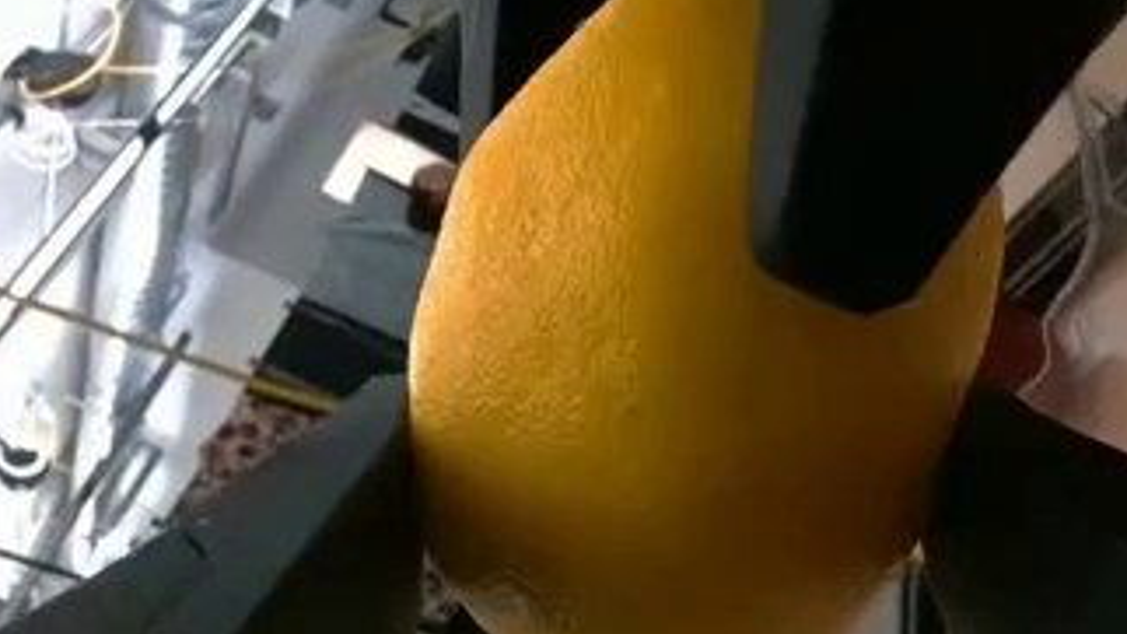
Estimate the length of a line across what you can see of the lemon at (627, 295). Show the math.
Physical span ≈ 4.7 cm
Edges: (481, 142), (890, 570)
Apparent span = √((890 − 481)² + (570 − 142)²) = 592 px
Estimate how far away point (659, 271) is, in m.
0.080
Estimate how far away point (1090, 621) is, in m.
0.077
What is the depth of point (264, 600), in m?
0.061
